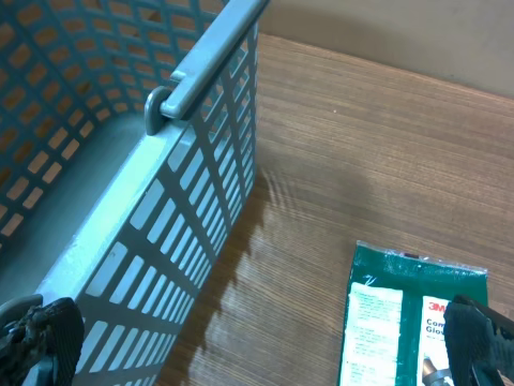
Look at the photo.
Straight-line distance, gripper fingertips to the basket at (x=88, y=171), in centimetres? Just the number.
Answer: 42.3
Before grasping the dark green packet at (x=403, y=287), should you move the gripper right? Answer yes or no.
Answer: Yes.
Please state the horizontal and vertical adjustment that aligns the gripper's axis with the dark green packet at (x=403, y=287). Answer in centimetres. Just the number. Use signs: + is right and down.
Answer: (14.6, 17.7)
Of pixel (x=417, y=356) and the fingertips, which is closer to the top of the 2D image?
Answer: The fingertips.
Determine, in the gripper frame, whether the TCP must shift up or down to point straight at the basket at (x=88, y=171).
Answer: down
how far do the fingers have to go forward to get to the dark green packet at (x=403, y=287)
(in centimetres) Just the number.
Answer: 21.4
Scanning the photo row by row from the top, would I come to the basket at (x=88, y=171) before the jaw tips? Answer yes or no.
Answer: Yes.
